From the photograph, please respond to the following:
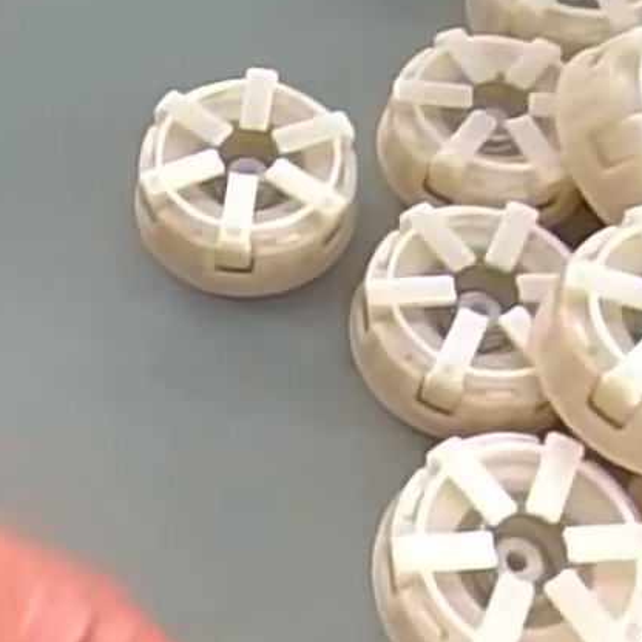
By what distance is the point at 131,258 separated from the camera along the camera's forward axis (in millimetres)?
331

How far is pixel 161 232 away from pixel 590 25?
0.15 m

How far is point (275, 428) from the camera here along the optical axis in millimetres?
317

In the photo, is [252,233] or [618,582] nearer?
[618,582]

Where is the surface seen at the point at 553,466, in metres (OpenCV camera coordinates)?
(0.055, 0.034, 0.284)

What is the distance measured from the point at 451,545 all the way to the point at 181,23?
1.182 ft

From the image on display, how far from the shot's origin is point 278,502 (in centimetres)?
31.0

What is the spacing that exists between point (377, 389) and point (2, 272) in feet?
0.37

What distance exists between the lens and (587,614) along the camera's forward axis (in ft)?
0.88

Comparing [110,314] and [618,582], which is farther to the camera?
[110,314]

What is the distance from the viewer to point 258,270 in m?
0.32

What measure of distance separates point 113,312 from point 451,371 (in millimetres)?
97

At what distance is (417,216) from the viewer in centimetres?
31.6

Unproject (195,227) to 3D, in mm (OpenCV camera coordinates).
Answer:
(-34, -25, 313)

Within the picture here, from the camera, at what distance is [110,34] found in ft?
1.86

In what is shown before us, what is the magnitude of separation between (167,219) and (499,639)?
13.7 centimetres

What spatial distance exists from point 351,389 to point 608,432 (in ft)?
0.24

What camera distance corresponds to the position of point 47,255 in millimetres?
335

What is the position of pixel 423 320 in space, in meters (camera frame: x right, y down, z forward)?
(0.026, 0.000, 0.305)

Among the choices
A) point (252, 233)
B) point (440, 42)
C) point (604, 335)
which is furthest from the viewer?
point (440, 42)

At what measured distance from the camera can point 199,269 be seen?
321mm

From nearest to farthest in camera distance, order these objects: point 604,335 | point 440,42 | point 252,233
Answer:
point 604,335, point 252,233, point 440,42

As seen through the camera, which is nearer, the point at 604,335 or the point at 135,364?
the point at 604,335
